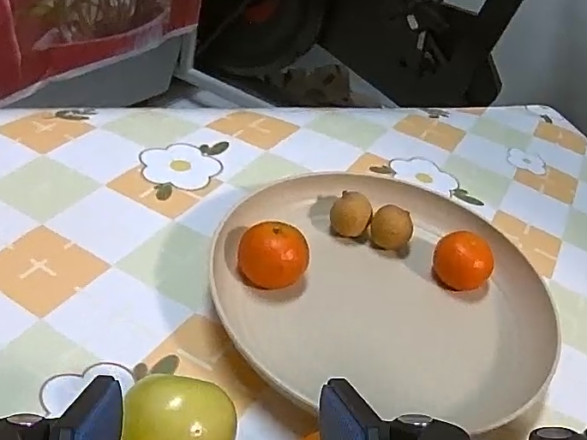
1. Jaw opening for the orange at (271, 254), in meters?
0.04 m
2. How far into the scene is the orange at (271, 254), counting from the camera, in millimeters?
328 mm
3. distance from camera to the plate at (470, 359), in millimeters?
321 mm
